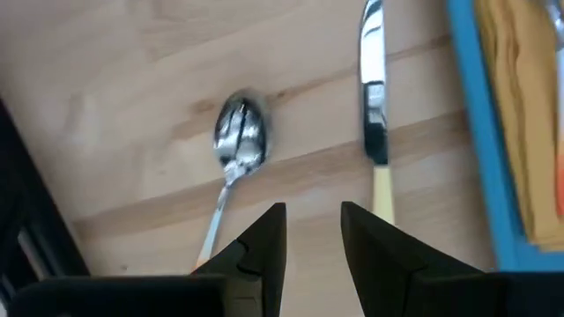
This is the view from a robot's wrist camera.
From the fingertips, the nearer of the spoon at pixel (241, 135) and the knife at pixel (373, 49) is the spoon.
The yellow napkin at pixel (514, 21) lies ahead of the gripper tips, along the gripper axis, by eight centimetres.
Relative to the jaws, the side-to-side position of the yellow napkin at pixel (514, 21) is twelve centimetres right.
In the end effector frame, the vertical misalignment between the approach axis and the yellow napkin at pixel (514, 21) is eight centimetres up.
